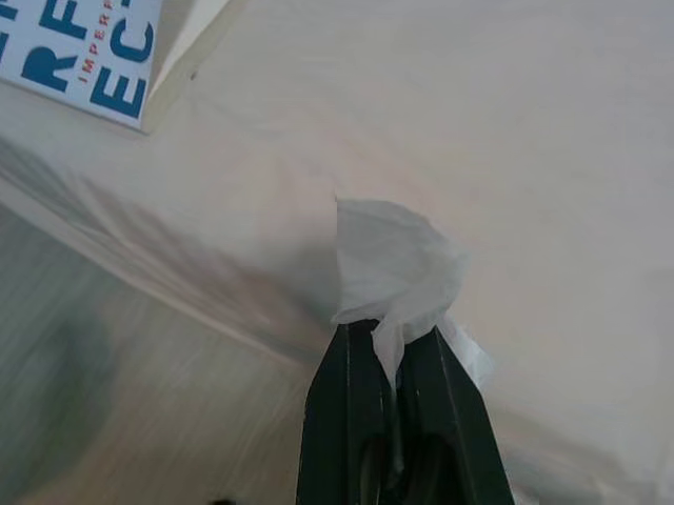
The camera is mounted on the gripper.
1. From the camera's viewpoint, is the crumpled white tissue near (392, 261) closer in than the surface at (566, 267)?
yes
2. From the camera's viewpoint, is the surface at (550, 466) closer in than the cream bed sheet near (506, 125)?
yes
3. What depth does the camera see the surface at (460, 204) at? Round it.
25 centimetres
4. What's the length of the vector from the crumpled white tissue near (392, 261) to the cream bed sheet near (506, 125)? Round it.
22 centimetres
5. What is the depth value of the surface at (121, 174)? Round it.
27 centimetres
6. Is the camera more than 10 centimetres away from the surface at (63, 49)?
yes
